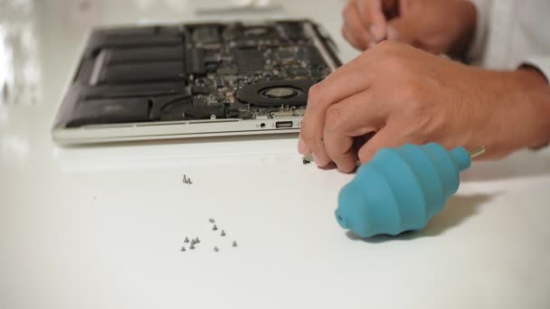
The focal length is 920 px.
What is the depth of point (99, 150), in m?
0.820
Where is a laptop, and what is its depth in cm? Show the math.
Location: (194, 79)
Edge pixels: (63, 98), (337, 60)
Size in the image = sqrt((337 - 63)^2 + (98 - 60)^2) = 277 px
Actual size ≈ 27.0 cm
Depth = focal length * actual size / size in the image = 920 * 27.0 / 277 = 89.7 cm
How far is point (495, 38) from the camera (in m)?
0.965
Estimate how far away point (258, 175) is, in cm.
77.5
